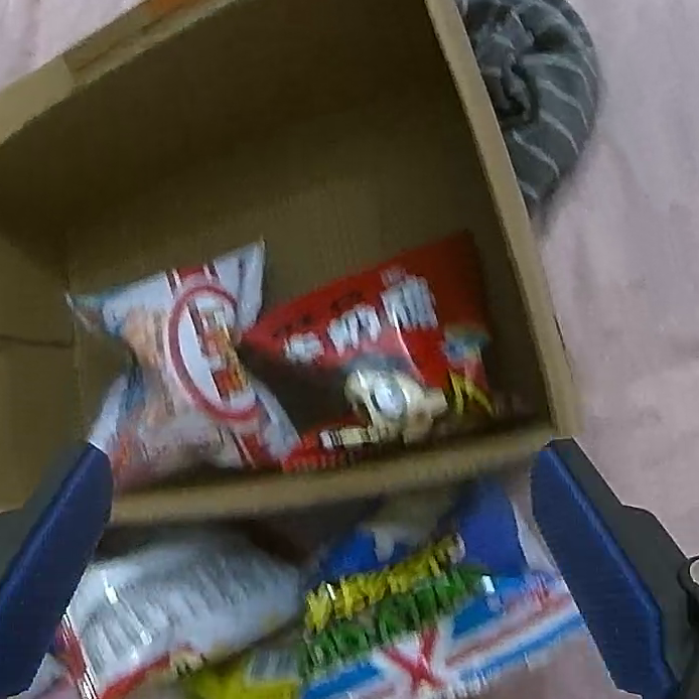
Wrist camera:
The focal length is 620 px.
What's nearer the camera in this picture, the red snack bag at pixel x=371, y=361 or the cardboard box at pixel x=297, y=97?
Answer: red snack bag
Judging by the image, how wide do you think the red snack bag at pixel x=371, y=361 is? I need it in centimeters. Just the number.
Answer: 9.1
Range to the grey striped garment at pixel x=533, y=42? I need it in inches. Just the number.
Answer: 10.9
